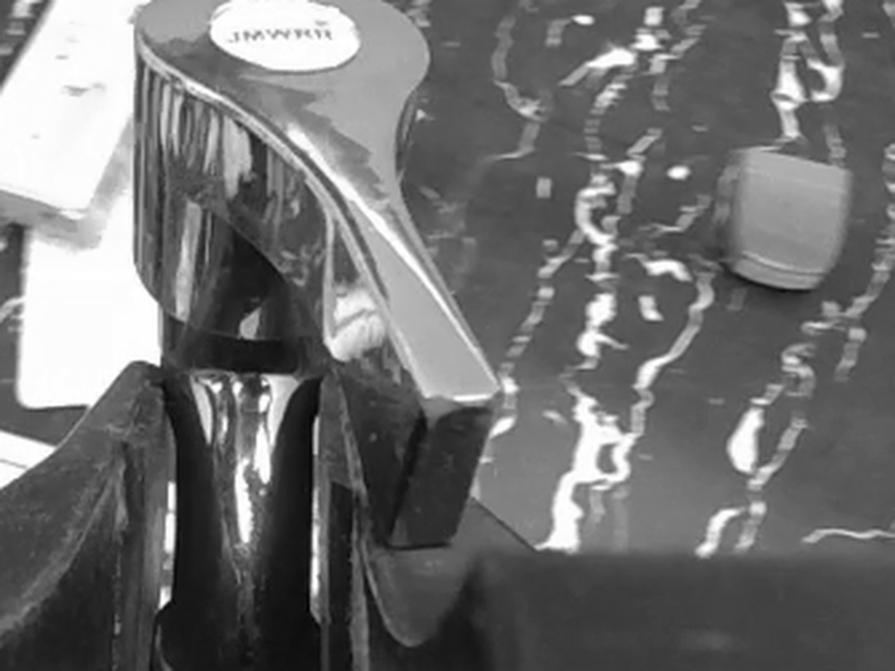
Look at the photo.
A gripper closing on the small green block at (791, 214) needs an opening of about 4.6 cm.
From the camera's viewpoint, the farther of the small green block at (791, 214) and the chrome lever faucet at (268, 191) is the small green block.
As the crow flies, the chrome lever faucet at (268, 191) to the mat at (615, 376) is 37.8 cm.
